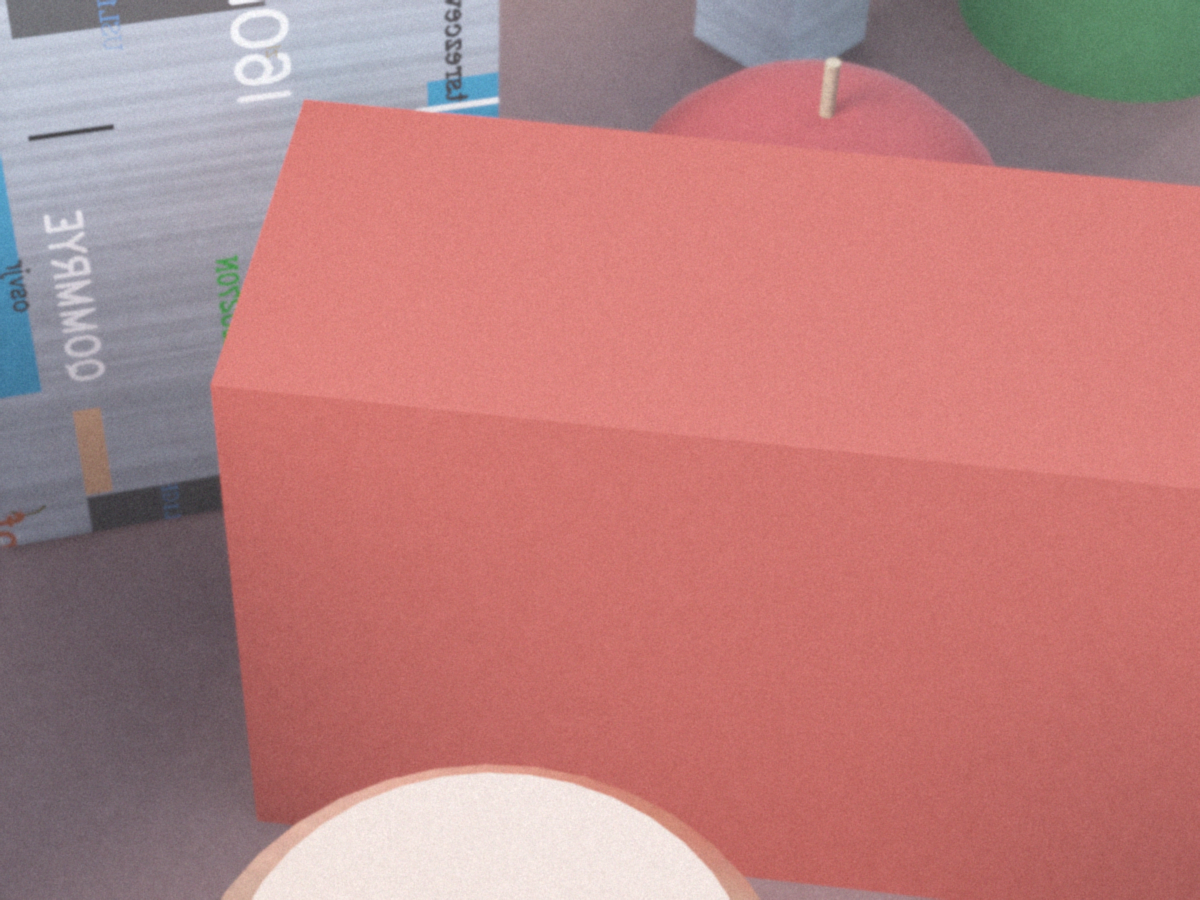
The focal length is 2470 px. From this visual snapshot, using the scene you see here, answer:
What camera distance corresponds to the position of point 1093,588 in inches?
12.75

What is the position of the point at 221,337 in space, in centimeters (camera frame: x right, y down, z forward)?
(-6.1, -1.8, 39.9)

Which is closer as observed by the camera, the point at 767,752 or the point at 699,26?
the point at 767,752

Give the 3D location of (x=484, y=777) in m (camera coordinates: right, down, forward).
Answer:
(-0.010, 0.029, 0.223)

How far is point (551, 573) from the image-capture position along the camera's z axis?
0.334 metres

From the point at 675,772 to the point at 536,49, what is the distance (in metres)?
0.212

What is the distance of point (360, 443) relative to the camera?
0.320 meters

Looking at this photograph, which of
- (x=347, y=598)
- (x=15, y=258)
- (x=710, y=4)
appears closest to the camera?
(x=347, y=598)

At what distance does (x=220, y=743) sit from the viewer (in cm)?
39.2

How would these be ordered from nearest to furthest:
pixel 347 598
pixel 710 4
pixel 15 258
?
pixel 347 598 < pixel 15 258 < pixel 710 4

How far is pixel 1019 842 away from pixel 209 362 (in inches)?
5.88

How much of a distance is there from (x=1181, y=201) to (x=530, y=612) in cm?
10.8

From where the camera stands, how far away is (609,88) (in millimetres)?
516

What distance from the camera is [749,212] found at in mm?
344

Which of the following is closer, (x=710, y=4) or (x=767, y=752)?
(x=767, y=752)

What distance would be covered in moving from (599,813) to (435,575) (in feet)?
0.393

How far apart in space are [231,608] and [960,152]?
0.142 metres

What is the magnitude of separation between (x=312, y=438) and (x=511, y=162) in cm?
5.5

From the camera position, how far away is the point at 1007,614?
32.9cm

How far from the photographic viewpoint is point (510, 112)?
0.509m

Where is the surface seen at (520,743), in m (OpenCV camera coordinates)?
(-0.012, 0.043, 0.361)

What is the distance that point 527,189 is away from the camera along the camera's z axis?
0.346 m

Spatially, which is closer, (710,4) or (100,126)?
(100,126)
